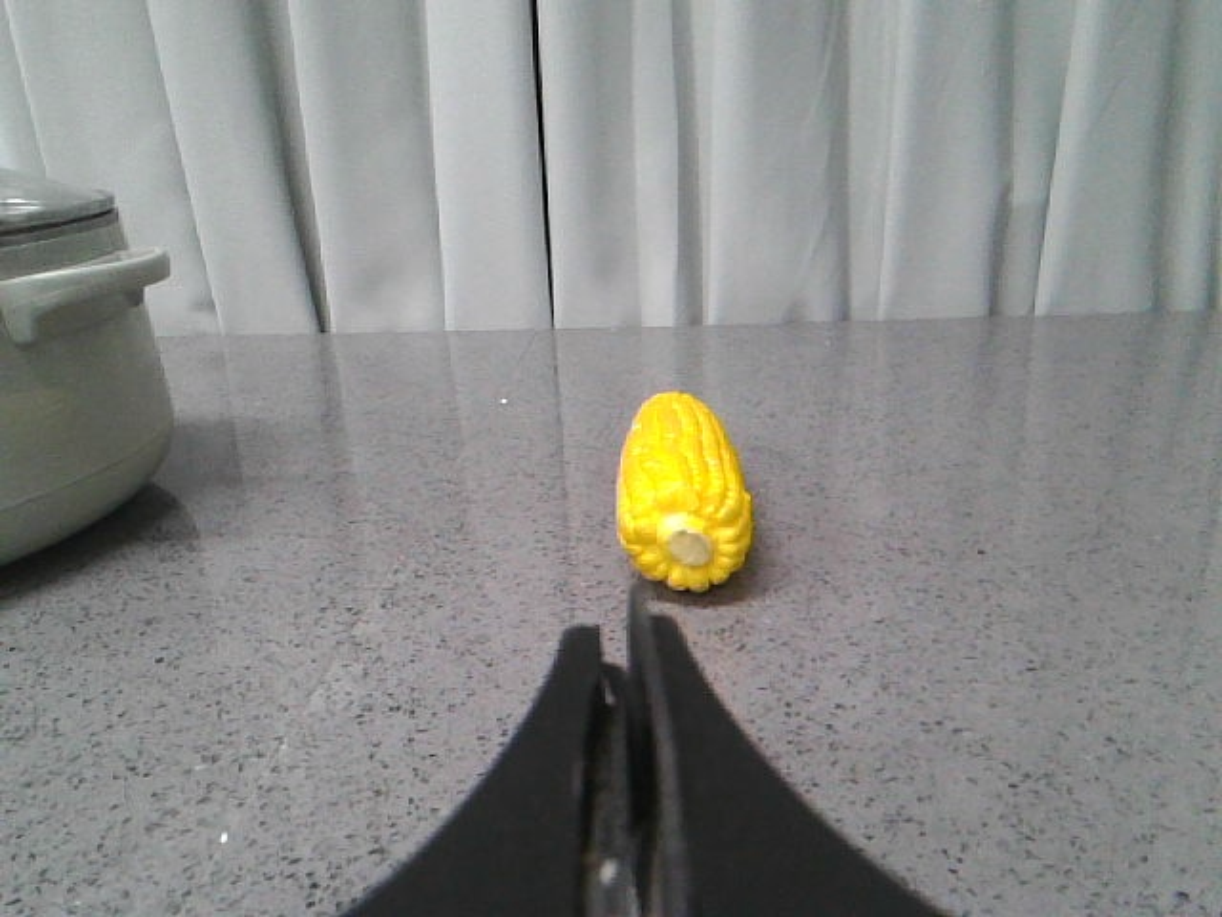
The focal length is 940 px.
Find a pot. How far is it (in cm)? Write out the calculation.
Position in the image: (86, 415)
Opposite edges: (86, 191), (86, 524)
Span in pixels = 524 - 191 = 333 px
Real span ≈ 14.5 cm
Distance from the camera = focal length * real span / span in pixels = 940 * 14.5 / 333 = 40.9 cm
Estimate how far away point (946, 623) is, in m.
0.328
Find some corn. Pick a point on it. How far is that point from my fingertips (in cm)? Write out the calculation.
Where the fingertips would meet: pixel (629, 694), depth ≈ 11.7 cm
Corn: pixel (680, 495), depth ≈ 33.7 cm
Forward = object depth - fingertip depth = 33.7 - 11.7 = 22.0 cm
Right of the fingertips ≈ 2.4 cm
Down from the fingertips ≈ -1.1 cm
Distance = sqrt(forward^2 + right^2 + down^2) = sqrt(22.0^2 + 2.4^2 + (-1.1)^2) = 22.2 cm
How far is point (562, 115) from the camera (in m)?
0.722
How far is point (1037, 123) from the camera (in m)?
0.708
